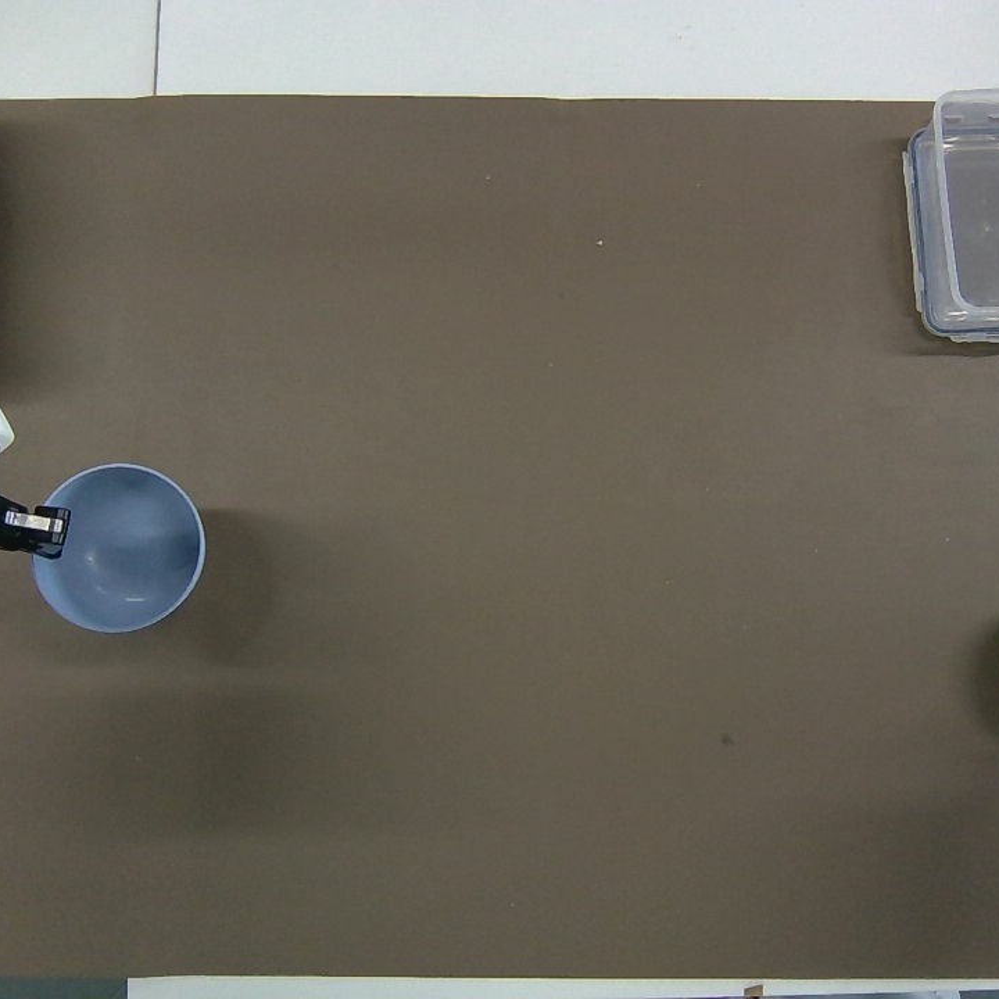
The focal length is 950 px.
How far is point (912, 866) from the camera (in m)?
0.819
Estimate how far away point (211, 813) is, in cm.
82.8
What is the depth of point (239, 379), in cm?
87.6
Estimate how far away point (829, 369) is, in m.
0.874
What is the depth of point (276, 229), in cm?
89.0
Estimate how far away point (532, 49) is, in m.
0.914
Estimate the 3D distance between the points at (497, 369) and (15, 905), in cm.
62.4
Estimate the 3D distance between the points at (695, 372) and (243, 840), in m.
0.576
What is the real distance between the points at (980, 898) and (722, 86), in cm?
76.7
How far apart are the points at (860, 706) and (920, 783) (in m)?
0.081
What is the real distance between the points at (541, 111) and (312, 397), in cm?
34.5
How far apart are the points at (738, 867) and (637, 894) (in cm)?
9.0
